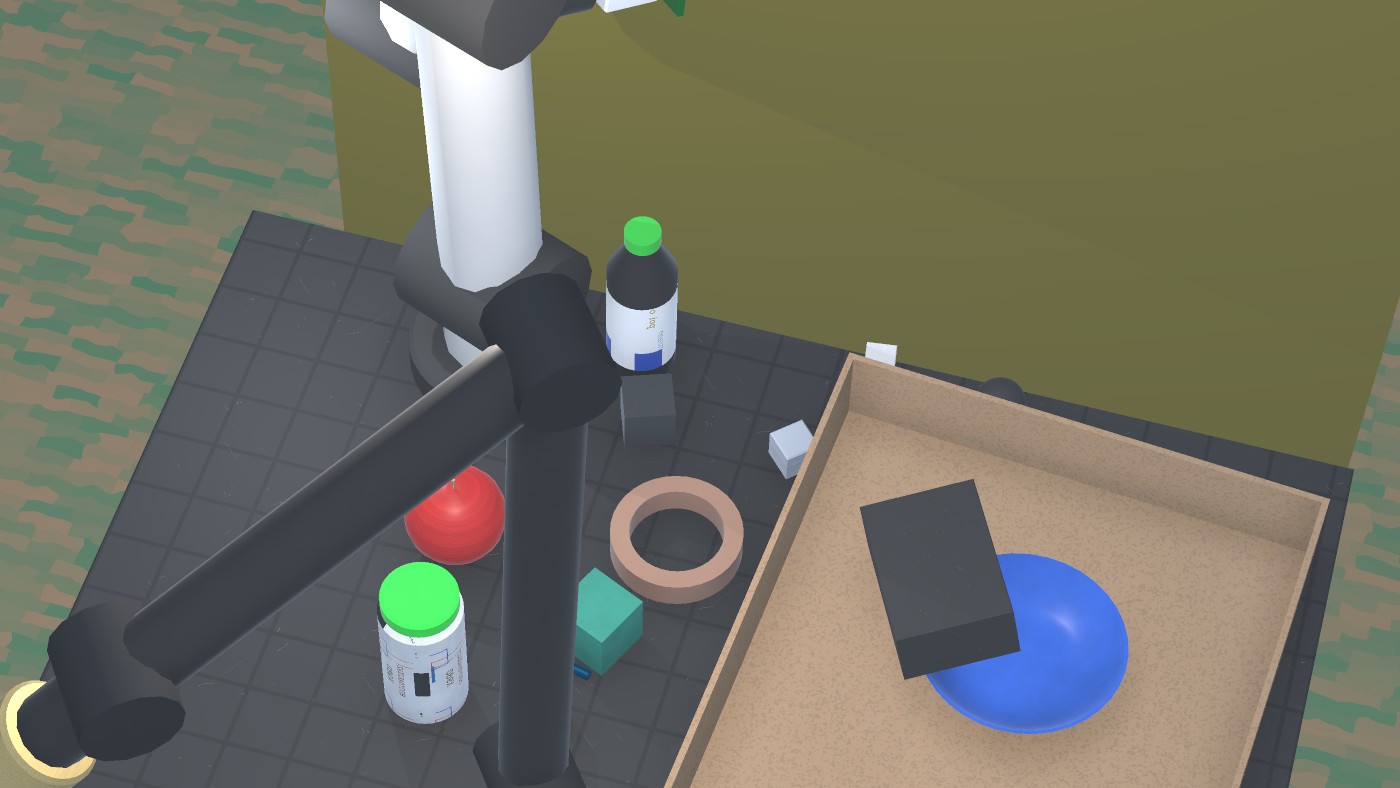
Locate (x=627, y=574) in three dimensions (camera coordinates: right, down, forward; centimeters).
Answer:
(-5.7, 14.3, 279.6)

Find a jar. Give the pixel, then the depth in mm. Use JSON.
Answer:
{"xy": [422, 643], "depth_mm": 2631}

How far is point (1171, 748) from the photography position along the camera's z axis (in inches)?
107.44

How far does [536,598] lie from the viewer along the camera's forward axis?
2.265m

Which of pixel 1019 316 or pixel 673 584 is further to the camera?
pixel 1019 316

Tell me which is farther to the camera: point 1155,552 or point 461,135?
point 1155,552

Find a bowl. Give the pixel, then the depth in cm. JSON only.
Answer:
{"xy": [1051, 656], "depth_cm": 277.1}

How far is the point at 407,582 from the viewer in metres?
2.639

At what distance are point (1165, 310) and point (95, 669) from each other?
1.343 meters

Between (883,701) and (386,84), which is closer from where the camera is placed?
(883,701)

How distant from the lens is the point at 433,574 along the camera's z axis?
8.674 feet

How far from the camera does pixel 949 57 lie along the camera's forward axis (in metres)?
2.956

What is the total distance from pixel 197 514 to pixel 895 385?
572mm

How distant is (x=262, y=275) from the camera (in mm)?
2981

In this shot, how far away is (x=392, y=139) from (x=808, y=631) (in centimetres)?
73.1

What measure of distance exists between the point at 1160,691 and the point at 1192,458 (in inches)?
7.43

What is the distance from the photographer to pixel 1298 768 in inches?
136.75

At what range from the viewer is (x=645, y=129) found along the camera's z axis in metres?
3.141

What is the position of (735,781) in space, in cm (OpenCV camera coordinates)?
(2.7, 29.7, 270.4)
